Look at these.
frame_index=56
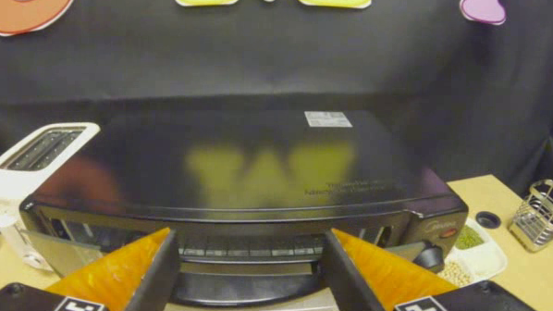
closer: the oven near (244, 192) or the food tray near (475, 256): oven
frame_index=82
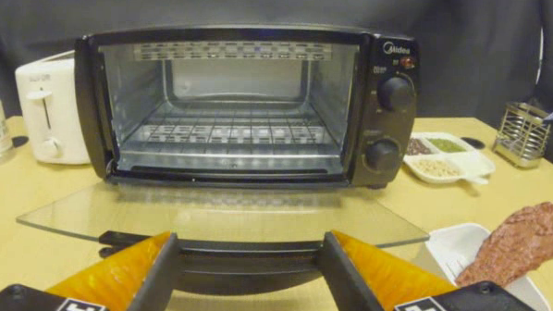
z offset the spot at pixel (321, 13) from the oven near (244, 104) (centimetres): 7.6
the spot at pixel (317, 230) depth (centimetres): 28.1
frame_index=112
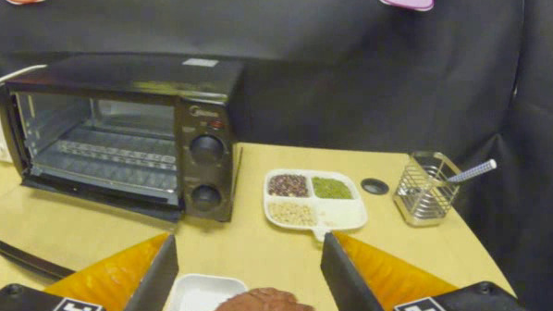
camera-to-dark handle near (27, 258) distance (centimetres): 21.7
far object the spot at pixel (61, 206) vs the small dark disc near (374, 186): small dark disc near (374, 186)
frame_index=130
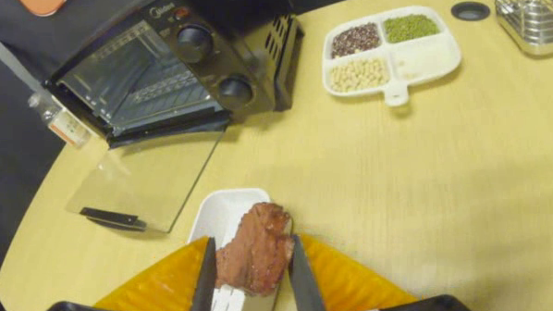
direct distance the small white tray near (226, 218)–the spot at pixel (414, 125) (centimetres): 19.2
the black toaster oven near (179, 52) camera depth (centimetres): 26.5
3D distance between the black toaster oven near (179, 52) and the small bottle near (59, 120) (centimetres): 52.7
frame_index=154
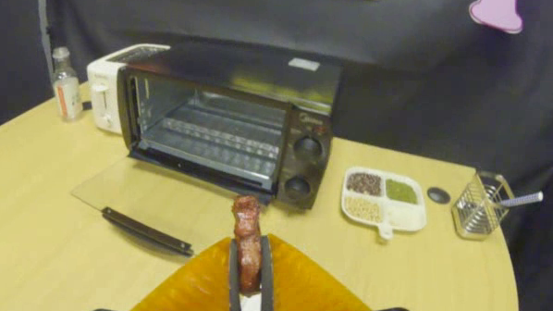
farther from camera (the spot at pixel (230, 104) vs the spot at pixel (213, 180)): spot at pixel (230, 104)
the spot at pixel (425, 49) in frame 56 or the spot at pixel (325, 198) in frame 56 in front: spot at pixel (325, 198) in frame 56
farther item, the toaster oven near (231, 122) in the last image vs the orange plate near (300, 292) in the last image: toaster oven
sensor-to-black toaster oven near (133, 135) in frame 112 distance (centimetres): 50.8
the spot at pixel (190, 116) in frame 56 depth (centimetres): 34.1
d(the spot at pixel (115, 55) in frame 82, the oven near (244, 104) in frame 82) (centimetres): 25.8
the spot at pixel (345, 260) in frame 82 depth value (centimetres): 11.9
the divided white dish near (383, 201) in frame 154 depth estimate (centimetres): 49.3
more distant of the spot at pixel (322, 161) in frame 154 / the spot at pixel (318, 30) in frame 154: spot at pixel (318, 30) in frame 154
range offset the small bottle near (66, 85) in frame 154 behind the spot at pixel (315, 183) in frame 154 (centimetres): 10.9
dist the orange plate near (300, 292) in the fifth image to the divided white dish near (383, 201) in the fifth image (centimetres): 43.3
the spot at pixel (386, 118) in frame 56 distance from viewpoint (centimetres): 56.2
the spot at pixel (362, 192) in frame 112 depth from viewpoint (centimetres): 50.8
